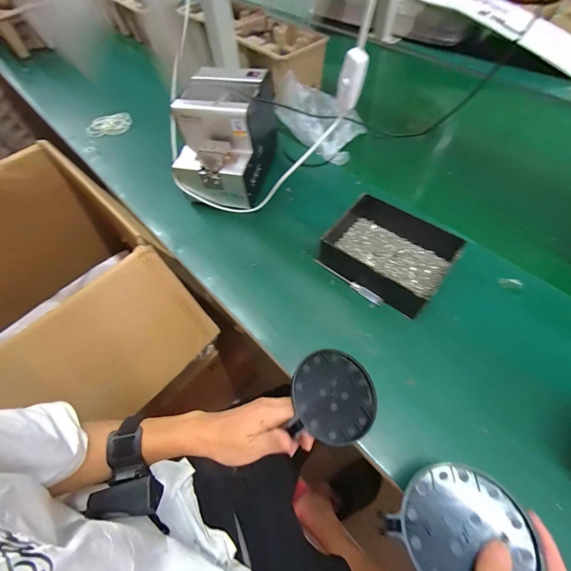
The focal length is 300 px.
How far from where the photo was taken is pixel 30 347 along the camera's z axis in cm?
37.2

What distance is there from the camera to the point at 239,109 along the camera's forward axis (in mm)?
412

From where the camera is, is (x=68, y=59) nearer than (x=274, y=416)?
No

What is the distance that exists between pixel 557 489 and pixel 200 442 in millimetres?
389

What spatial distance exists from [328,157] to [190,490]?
60.6 centimetres

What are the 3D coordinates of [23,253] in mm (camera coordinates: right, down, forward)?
(-607, -74, 686)

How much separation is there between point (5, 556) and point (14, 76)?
1457mm

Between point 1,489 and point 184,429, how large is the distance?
156 mm

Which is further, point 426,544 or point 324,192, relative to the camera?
point 324,192

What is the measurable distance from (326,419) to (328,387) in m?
0.034

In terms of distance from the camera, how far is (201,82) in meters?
0.460

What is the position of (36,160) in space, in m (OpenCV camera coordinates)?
(-0.483, -0.243, 0.576)

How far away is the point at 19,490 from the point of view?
235 millimetres

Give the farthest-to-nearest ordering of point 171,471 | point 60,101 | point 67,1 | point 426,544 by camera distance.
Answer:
1. point 60,101
2. point 67,1
3. point 171,471
4. point 426,544

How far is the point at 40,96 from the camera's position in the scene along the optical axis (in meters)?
1.078

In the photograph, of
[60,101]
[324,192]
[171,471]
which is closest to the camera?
[171,471]

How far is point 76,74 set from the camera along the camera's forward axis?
1.046 metres

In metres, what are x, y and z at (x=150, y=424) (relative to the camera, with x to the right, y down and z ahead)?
(-0.160, 0.165, 0.350)

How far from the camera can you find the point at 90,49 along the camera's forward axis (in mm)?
976

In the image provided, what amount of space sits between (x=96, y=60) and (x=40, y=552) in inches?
53.10

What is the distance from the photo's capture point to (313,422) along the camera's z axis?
1.024 feet

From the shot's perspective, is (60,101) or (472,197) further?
(60,101)

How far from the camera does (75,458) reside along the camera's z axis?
0.297 meters
